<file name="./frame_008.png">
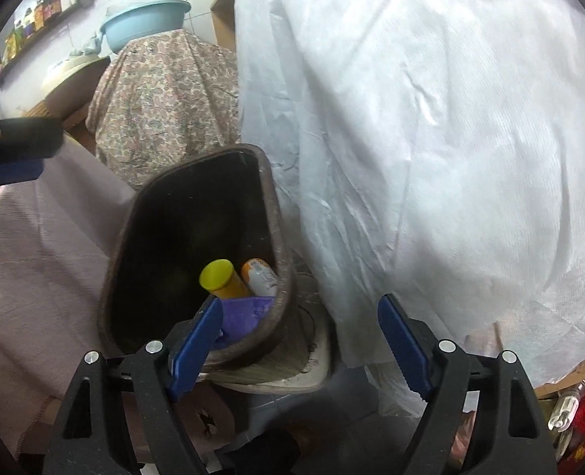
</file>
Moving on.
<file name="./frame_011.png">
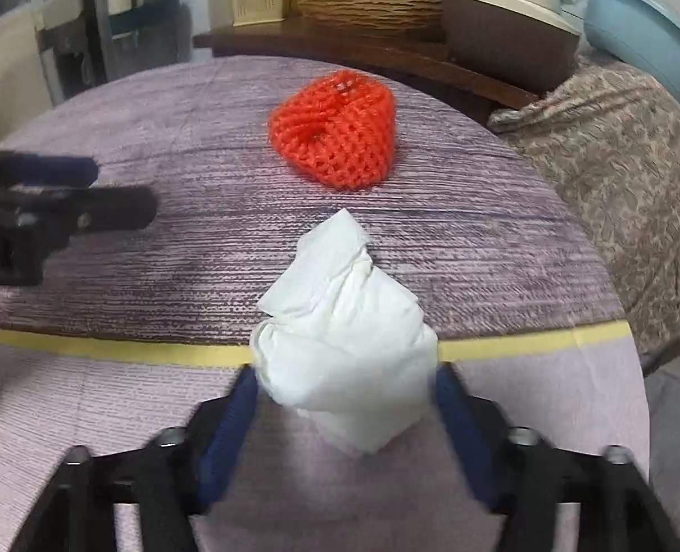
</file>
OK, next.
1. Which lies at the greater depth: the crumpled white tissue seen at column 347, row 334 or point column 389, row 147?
Point column 389, row 147.
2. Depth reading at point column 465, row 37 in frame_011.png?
42.2 centimetres.
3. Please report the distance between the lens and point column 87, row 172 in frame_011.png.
16.1 centimetres.
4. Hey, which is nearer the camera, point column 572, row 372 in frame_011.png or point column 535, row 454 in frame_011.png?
Point column 535, row 454 in frame_011.png.
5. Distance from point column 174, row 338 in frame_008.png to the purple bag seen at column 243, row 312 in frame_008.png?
31.4 centimetres.
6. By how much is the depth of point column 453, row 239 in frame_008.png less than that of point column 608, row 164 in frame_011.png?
31.4 centimetres.
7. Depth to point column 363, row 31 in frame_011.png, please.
54.3 centimetres.
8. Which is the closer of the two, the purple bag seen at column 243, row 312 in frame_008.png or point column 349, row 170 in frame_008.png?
Point column 349, row 170 in frame_008.png.
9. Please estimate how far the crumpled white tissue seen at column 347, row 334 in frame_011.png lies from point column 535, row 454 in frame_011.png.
7.6 centimetres.
